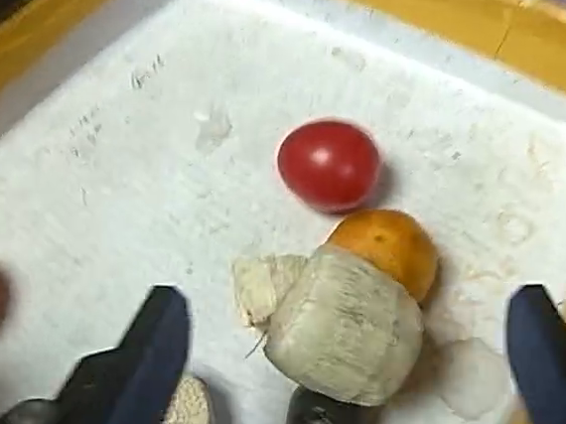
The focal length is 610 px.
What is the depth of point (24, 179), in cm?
21.3
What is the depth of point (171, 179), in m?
0.210
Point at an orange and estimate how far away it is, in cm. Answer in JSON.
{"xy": [387, 239], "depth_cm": 16.0}
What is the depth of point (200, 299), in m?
0.179
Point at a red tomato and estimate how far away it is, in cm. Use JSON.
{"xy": [327, 163], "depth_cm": 18.2}
